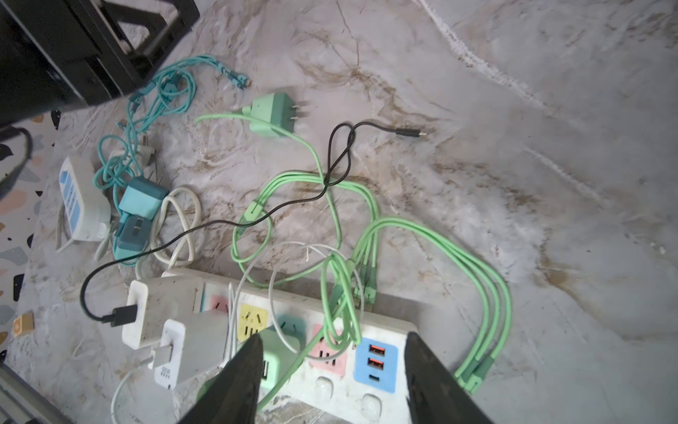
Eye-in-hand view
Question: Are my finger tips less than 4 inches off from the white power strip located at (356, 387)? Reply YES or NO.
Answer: NO

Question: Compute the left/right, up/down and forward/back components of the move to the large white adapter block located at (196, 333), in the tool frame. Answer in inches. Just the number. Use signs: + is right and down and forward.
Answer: [-4.9, 3.9, 3.2]

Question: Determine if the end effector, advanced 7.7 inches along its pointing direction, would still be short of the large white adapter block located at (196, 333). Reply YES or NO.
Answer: NO

